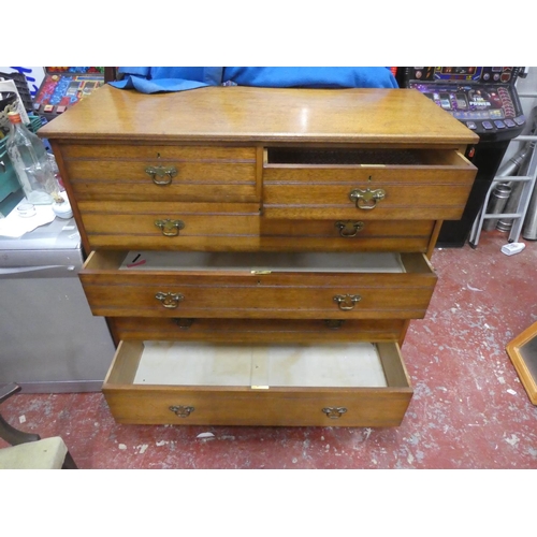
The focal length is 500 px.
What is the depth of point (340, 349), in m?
1.678
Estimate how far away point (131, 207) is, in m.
1.273
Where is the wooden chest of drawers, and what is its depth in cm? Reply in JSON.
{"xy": [259, 247], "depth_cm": 134.6}
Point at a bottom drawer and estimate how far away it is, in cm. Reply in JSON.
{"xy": [258, 383], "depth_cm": 157.6}
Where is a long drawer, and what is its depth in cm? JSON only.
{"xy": [260, 286], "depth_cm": 135.0}
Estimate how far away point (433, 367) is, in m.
1.845
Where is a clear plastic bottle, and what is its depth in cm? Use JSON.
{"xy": [31, 163], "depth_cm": 159.1}
